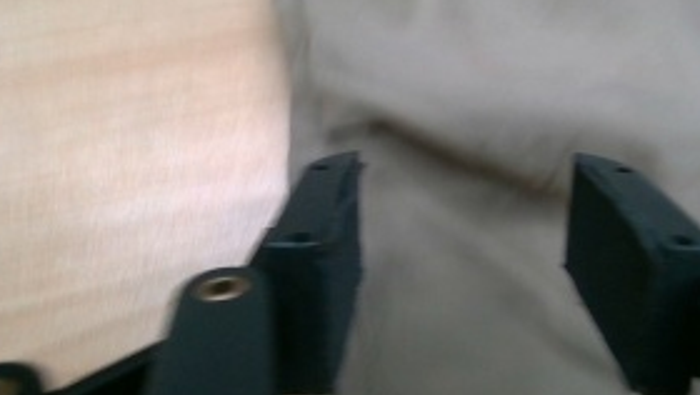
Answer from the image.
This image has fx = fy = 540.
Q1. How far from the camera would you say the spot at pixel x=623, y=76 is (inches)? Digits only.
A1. 6.4

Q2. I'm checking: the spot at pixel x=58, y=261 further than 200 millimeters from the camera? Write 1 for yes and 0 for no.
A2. 0

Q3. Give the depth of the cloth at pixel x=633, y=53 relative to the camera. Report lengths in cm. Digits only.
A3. 16.6

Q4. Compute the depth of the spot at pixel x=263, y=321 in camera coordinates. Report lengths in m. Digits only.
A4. 0.065

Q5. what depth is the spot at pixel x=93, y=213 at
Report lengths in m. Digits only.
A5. 0.149

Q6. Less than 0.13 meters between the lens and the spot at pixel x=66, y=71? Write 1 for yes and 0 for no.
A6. 0

